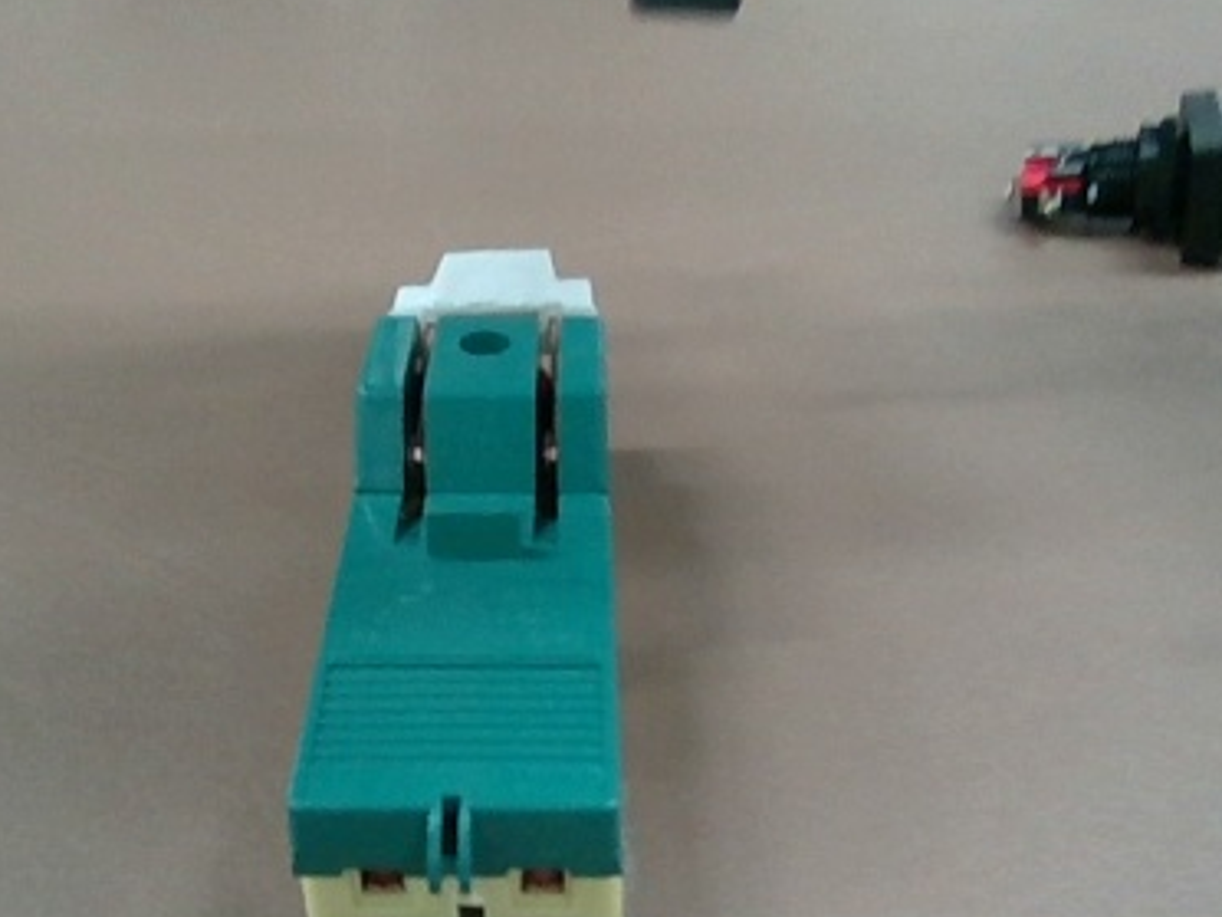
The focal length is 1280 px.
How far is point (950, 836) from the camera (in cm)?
19.4
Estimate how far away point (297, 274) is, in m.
0.345
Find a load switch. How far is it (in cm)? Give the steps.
Pixel: (468, 665)
Edge pixels: (330, 599), (612, 599)
Apparent span = 612 − 330 = 282 px
True span ≈ 4.2 cm
Depth = focal length × true span / apparent span = 1280 × 4.2 / 282 = 19.1 cm
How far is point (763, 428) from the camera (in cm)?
28.5
